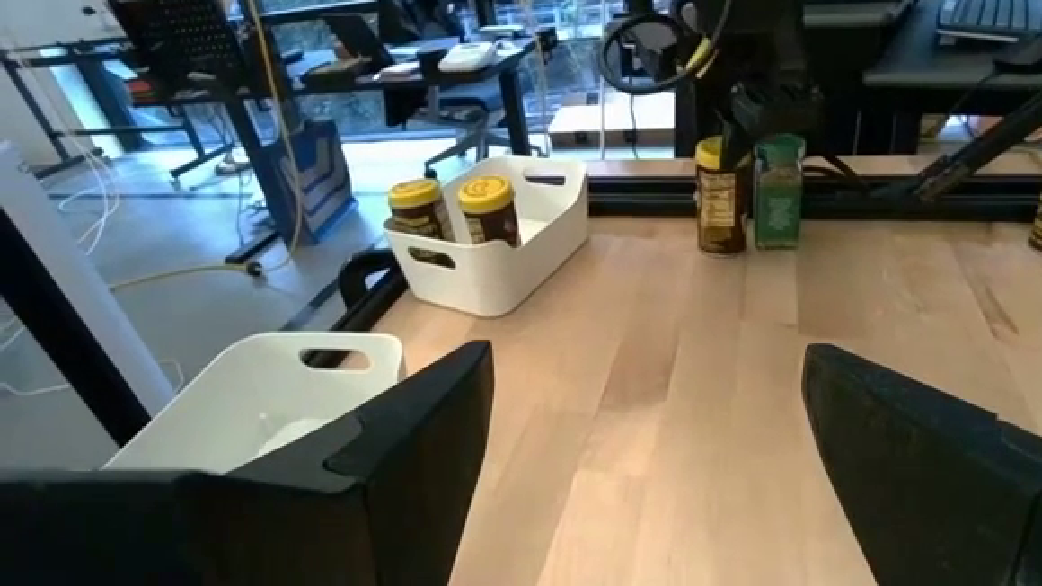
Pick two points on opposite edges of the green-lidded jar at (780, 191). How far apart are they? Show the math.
True span: about 4.4 cm
Endpoints: (752, 190), (801, 192)
Span in pixels = sqrt((801 - 752)^2 + (192 - 190)^2) = 49 px
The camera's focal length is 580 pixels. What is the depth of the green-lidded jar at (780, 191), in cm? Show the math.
Depth = focal length * true span / span in pixels = 580 * 4.4 / 49 = 52.1 cm
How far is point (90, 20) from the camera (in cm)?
340.4
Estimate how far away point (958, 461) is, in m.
0.066
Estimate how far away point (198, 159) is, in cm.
356.4
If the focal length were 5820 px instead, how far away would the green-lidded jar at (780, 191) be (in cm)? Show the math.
Depth = focal length * true span / span in pixels = 5820 * 4.4 / 49 = 522.6 cm
